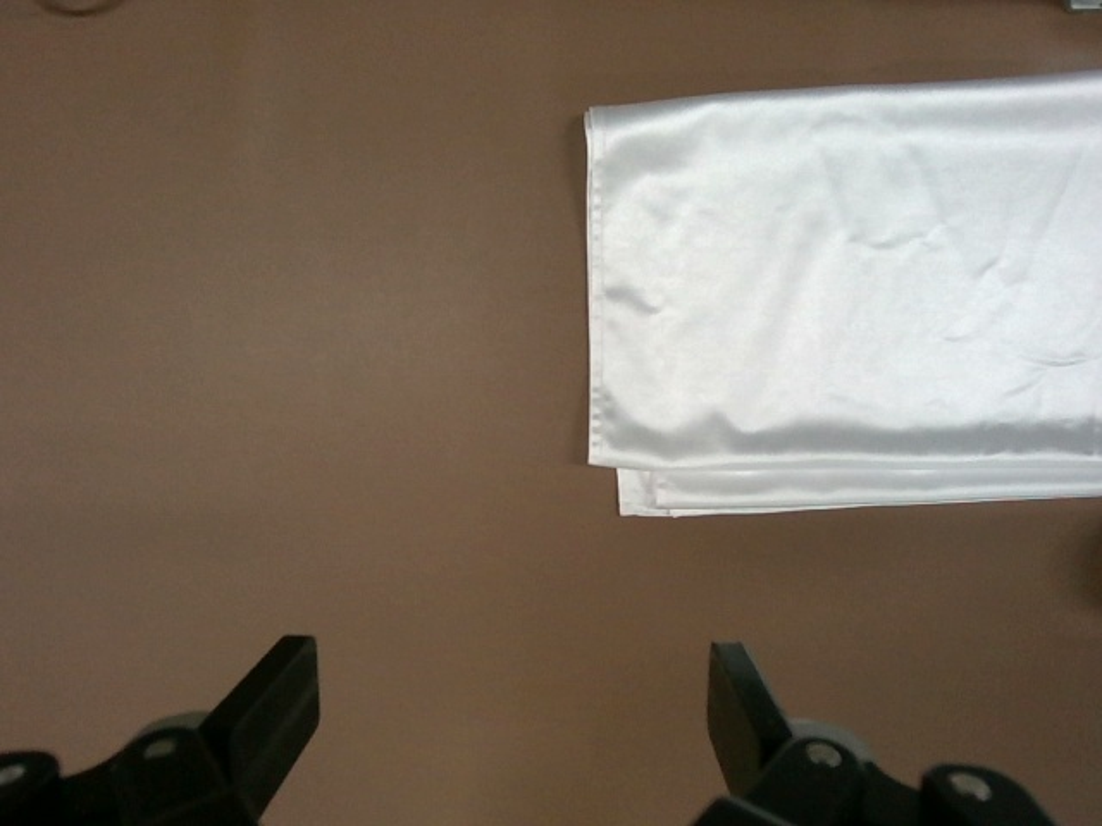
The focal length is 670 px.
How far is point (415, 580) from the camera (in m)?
0.61
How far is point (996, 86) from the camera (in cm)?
55.6
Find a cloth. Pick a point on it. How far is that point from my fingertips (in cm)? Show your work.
Where the fingertips would meet: pixel (514, 672), depth: about 16.4 cm
Cloth: pixel (848, 279), depth: about 57.5 cm
Ahead = object depth - fingertip depth = 57.5 - 16.4 = 41.1 cm
Right of the fingertips: about 26.3 cm
Down from the fingertips: about -18.4 cm
Total distance = sqrt(ahead^2 + right^2 + down^2) = sqrt(41.1^2 + 26.3^2 + (-18.4)^2) = 52.1 cm
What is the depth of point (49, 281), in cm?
61.1
